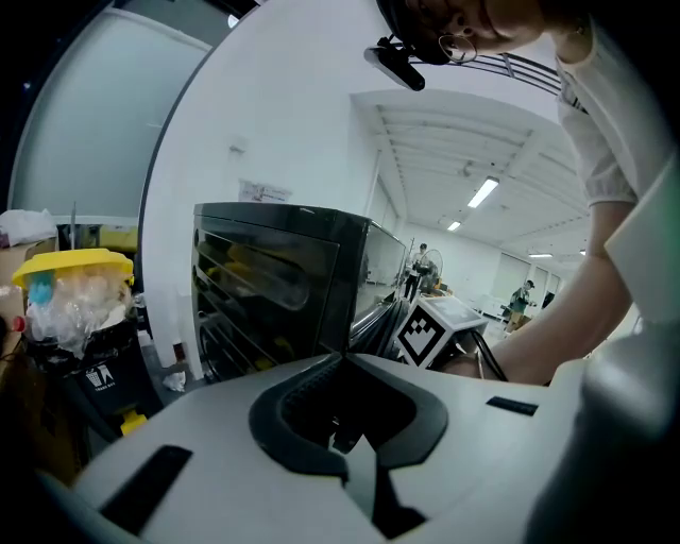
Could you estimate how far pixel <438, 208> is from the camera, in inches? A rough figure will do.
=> Somewhere near 161 inches.
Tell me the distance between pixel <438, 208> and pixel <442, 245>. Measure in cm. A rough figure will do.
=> Best guess: 138 centimetres.
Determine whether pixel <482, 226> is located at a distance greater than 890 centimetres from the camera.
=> no
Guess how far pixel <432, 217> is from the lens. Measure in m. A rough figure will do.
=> Its depth is about 4.80 metres.
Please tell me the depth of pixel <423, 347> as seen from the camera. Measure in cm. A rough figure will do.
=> Maybe 15 centimetres.
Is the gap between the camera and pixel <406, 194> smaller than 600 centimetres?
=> yes
